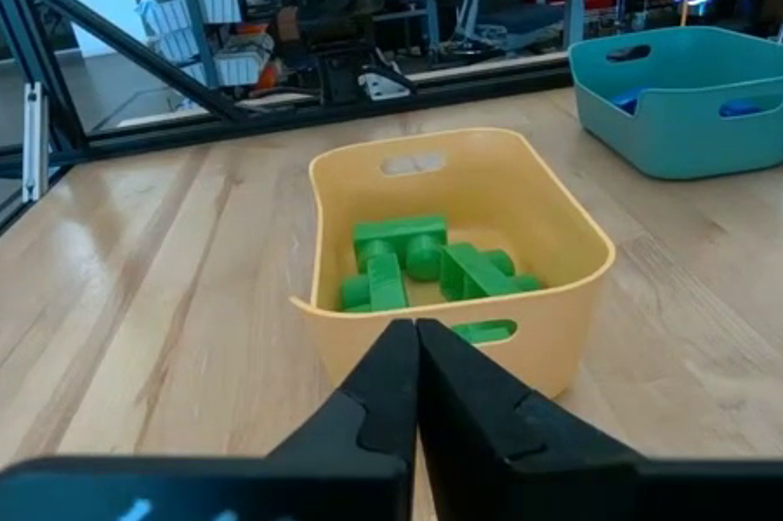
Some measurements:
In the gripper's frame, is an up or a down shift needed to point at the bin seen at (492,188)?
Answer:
down
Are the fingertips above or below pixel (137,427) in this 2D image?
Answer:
above
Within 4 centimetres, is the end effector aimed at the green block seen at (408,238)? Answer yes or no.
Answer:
no
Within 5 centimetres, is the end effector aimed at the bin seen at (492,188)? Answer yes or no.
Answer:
no
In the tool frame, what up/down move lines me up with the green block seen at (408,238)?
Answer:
6.7 centimetres down
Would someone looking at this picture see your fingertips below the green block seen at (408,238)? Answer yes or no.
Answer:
yes
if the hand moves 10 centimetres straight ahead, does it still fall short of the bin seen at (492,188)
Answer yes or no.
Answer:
yes
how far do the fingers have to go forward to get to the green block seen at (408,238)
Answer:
24.3 centimetres
